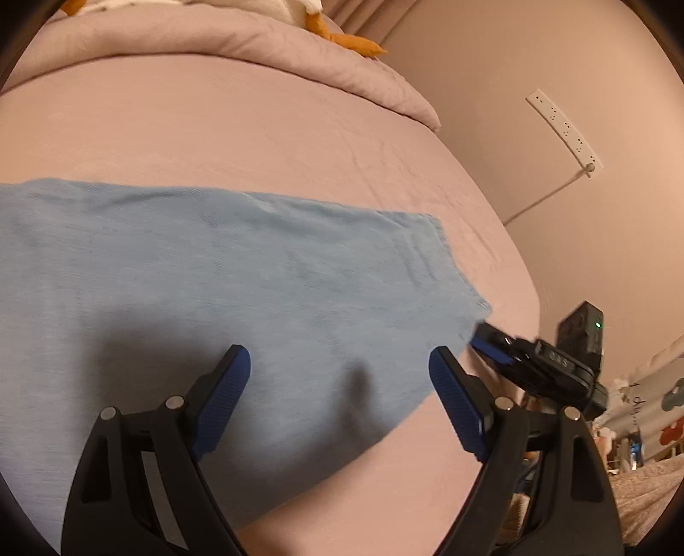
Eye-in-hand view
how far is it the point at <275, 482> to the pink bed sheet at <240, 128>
Just about 10.9 inches.
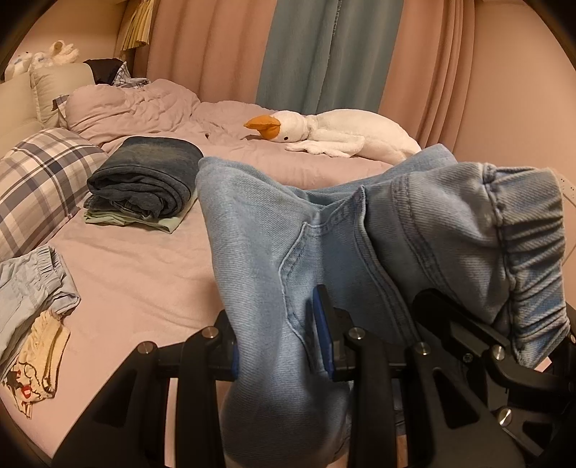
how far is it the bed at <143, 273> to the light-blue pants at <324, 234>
Just about 10.2 inches.
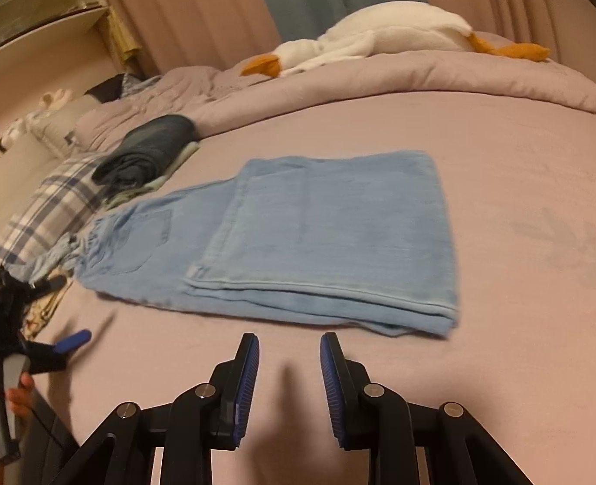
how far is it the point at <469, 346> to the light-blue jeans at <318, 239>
Just about 5.6 inches.
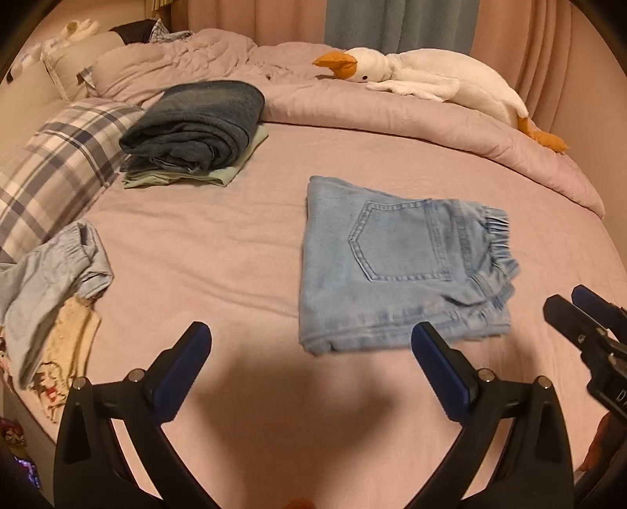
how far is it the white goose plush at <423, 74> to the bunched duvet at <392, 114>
Just about 10.4 inches.
